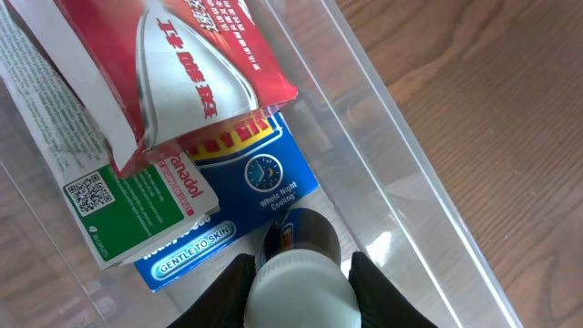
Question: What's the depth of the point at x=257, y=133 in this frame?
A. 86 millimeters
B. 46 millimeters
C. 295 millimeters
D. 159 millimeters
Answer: D.

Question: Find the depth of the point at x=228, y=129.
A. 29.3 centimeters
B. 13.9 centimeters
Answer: B.

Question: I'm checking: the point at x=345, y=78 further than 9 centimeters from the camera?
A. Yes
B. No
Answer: A.

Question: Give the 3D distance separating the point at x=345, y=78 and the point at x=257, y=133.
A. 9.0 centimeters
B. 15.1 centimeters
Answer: A.

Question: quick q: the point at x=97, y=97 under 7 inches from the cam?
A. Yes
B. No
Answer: A.

